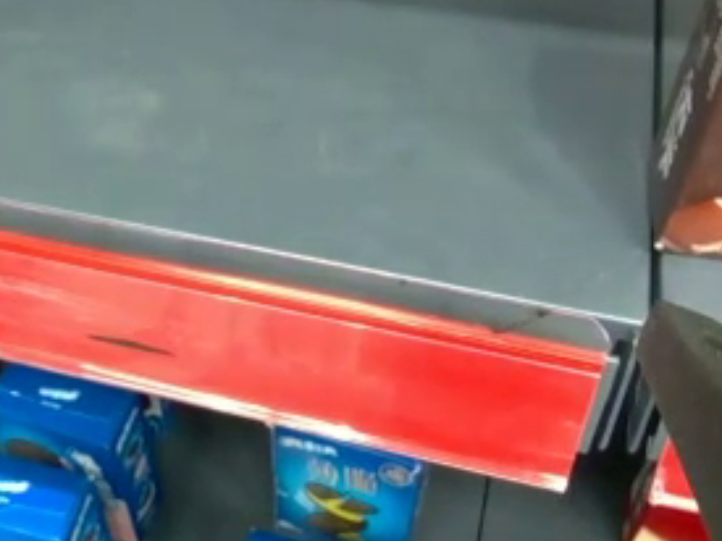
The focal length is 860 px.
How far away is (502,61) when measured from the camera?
12.09 inches

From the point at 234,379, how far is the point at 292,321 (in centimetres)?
2.8

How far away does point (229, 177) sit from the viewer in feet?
0.85

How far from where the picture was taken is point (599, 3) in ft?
1.10

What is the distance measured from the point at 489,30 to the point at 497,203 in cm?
9.2

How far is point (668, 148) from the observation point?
247 millimetres

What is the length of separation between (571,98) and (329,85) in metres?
0.08

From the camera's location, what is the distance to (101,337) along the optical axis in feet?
0.81

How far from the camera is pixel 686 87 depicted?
0.787 ft

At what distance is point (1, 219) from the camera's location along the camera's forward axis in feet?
0.81

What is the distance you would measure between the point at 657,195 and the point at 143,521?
460mm

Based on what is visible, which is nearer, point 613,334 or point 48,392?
point 613,334

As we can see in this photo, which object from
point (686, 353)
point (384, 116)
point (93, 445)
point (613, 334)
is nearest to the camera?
point (686, 353)

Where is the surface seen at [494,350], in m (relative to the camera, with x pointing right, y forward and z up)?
(0.034, 0.226, -0.021)

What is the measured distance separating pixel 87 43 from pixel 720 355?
263mm

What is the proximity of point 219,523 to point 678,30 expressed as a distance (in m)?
0.45

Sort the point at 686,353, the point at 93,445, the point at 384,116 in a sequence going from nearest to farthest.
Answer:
the point at 686,353
the point at 384,116
the point at 93,445

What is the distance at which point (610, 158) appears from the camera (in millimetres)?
272

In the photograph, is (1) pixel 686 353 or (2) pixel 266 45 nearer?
(1) pixel 686 353

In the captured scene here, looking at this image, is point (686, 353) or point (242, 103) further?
point (242, 103)

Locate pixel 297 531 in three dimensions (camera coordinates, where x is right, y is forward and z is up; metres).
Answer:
(-0.045, 0.593, -0.185)

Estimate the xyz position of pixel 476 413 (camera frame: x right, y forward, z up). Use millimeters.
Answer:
(31, 235, -39)

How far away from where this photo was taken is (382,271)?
23.4 cm
